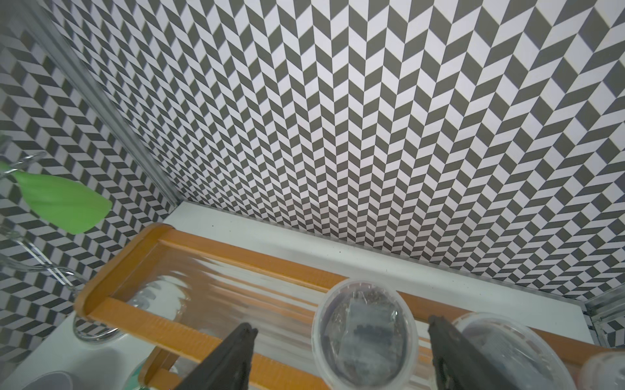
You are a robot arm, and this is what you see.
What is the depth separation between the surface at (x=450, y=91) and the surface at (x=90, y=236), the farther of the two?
26.0 centimetres

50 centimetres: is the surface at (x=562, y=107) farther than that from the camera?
no

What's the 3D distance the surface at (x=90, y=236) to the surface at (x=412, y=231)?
79.5 centimetres

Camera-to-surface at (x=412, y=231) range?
49.8 centimetres

